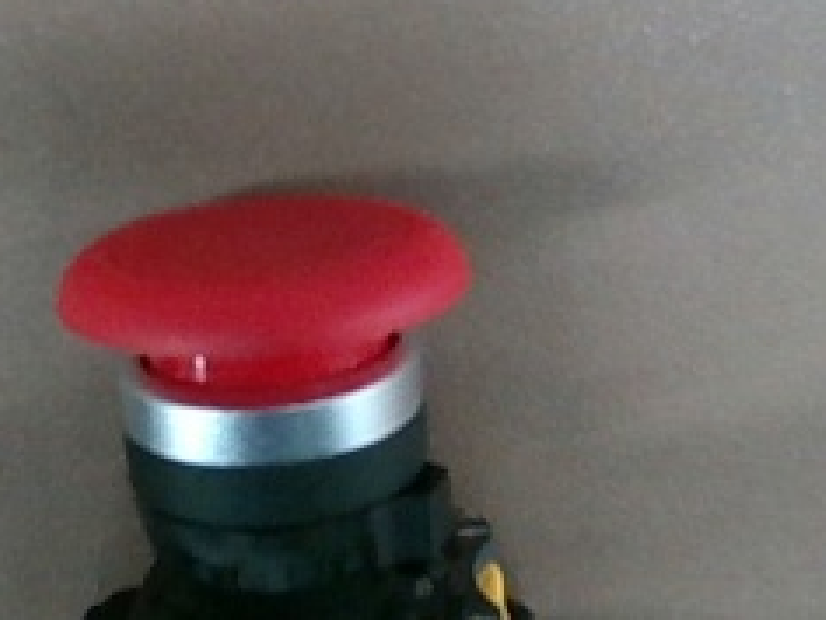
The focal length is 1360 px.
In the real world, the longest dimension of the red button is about 3.8 centimeters.
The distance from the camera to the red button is 12.4 centimeters.
